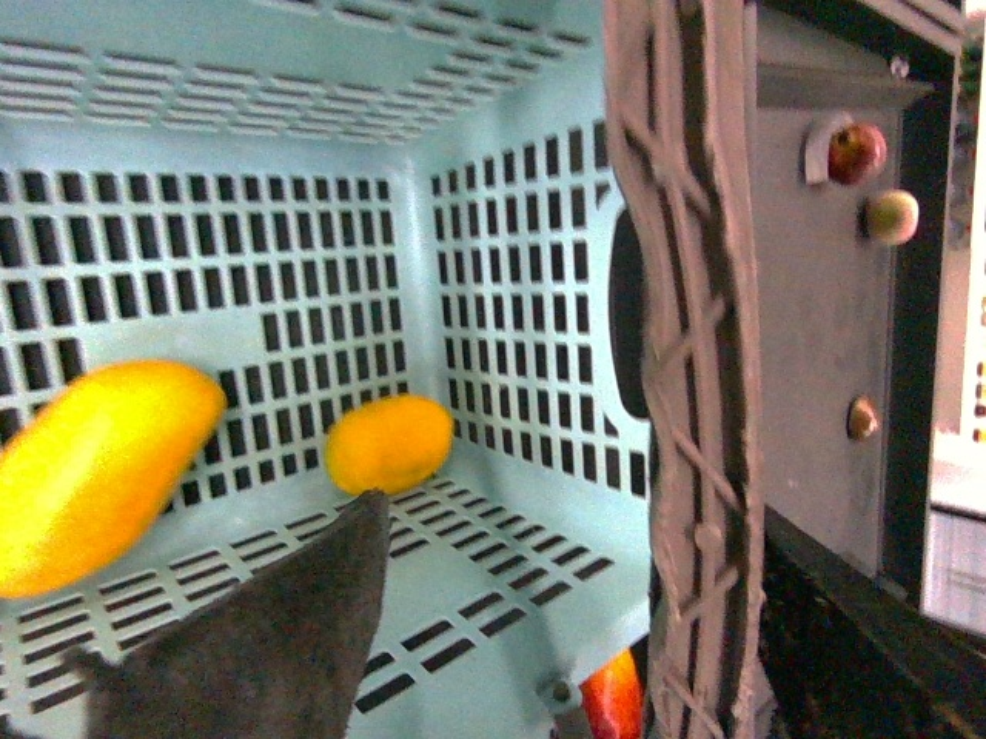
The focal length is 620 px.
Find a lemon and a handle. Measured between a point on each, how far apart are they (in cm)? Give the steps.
Lemon: at (389, 444), depth ≈ 36.1 cm
Handle: at (694, 387), depth ≈ 7.7 cm
Gap across the image ≈ 9.4 cm
Depth gap = 36.1 - 7.7 = 28.4 cm
Total distance = √(gap across the image² + depth gap²) = √(9.4² + 28.4²) = 29.9 cm
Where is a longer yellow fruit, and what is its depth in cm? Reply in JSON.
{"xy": [97, 470], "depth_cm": 25.5}
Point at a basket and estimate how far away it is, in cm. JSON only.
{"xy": [509, 308], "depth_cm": 35.7}
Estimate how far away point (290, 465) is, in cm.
35.0
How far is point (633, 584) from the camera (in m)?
0.30
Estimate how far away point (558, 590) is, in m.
0.30
